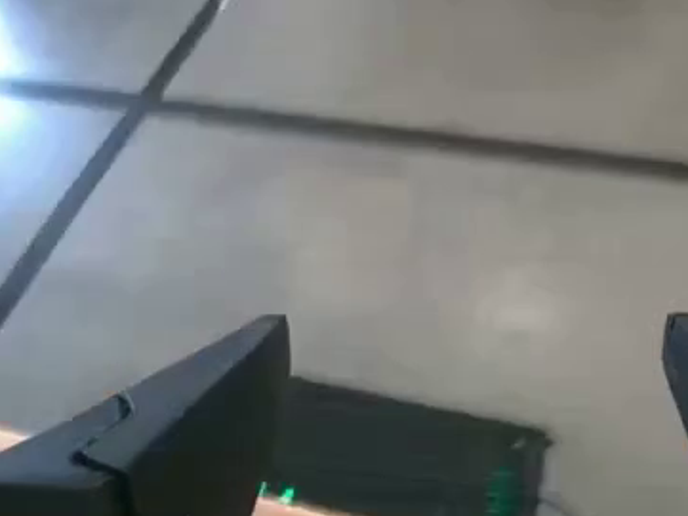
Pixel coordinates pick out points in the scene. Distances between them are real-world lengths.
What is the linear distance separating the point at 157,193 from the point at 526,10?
130.8cm

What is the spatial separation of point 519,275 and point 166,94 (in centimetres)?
123.6

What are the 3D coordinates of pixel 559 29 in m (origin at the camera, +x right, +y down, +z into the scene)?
(0.699, -0.744, 1.914)

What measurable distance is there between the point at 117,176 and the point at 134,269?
33.6 centimetres

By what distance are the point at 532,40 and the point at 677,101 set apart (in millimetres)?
497

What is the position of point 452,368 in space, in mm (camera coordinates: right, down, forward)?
(236, 238, 1317)

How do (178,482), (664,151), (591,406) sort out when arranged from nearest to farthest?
1. (178,482)
2. (591,406)
3. (664,151)

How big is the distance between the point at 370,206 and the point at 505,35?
2.672ft

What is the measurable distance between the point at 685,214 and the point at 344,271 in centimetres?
86.9

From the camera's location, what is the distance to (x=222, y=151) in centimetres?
178.8

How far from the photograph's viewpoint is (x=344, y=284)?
1485mm

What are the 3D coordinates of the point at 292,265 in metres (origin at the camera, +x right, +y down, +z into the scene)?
(-0.118, 0.018, 1.535)

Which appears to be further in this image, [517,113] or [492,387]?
[517,113]

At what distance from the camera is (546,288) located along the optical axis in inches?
54.67

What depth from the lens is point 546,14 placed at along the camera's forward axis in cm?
196.3

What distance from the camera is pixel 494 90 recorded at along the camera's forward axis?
1804 millimetres

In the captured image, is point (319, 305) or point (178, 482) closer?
point (178, 482)

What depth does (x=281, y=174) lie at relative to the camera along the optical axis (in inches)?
67.27

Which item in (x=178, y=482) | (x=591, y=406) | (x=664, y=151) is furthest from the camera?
(x=664, y=151)

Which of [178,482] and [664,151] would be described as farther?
[664,151]

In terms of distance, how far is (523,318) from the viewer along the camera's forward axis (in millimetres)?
1351

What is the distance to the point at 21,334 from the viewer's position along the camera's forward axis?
1.54 metres

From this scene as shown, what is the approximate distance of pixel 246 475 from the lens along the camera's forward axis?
3.53 inches
